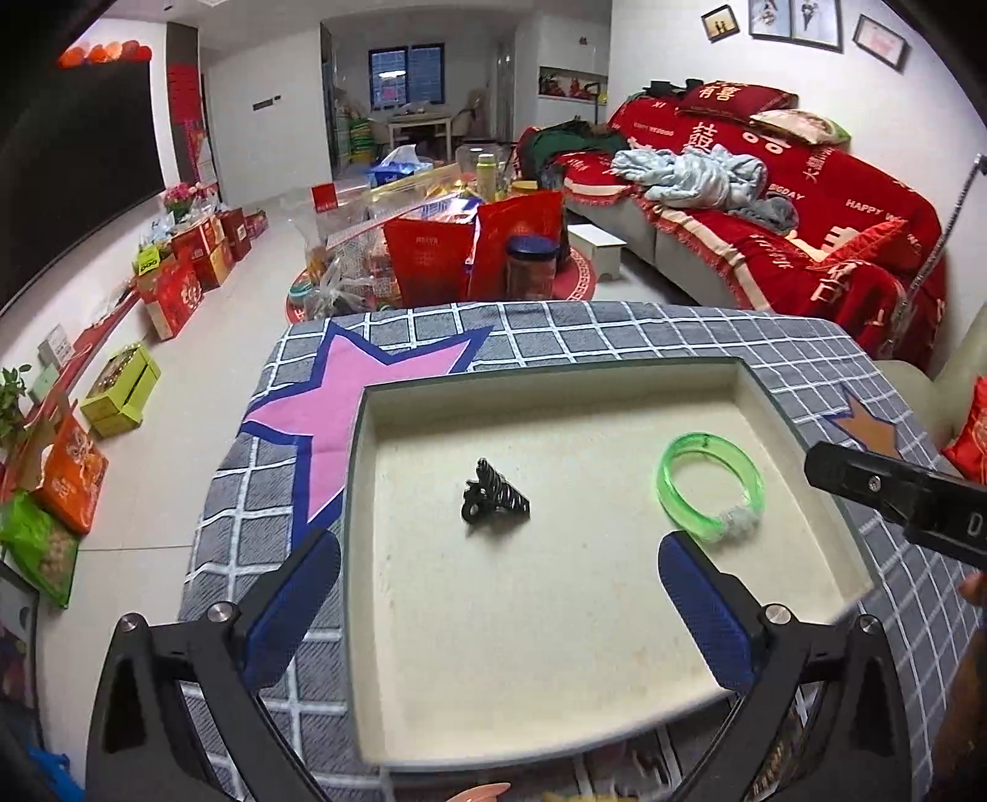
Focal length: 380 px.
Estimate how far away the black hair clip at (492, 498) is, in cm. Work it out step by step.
Real size ≈ 3.1 cm
Edges: (468, 524), (508, 482)
Apparent size = √((508 − 468)² + (524 − 482)²) = 58 px
Depth = focal length × real size ÷ apparent size = 380 × 3.1 ÷ 58 = 20.3 cm
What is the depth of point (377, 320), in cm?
34.4
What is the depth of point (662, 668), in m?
0.144
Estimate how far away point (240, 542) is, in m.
0.187
